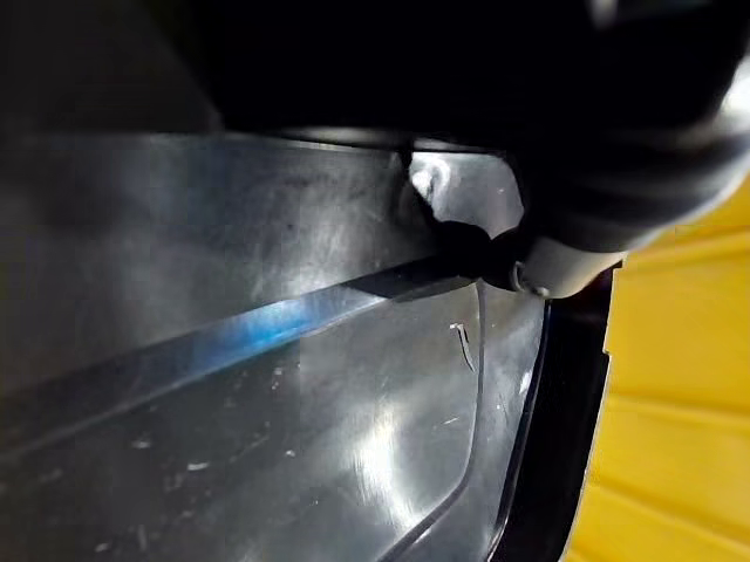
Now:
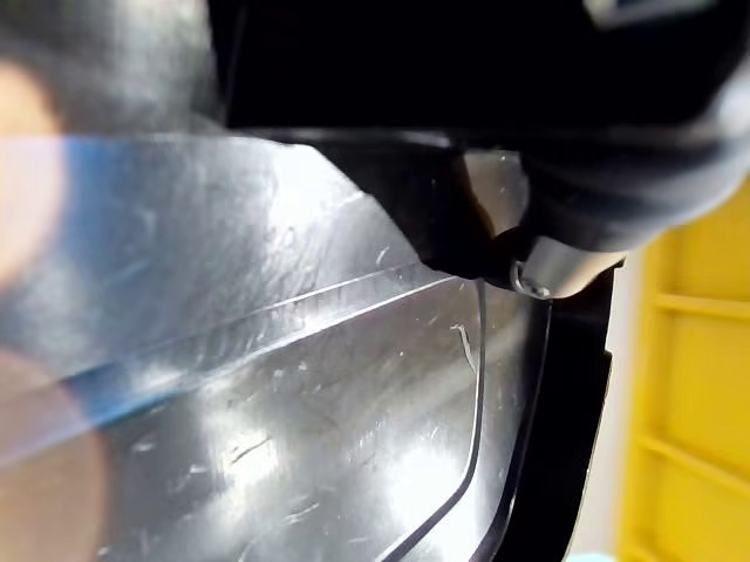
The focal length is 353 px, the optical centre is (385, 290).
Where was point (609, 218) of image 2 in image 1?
on the gripper
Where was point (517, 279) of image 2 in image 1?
on the gripper
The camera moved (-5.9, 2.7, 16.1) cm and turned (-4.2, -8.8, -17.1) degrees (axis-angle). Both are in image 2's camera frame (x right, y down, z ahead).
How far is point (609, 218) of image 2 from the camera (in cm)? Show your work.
Same point in image 1: it moves with the camera, so can't triangulate
Depth: about 6.2 cm
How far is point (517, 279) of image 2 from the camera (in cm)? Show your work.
Same point in image 1: it moves with the camera, so can't triangulate
Depth: about 9.7 cm
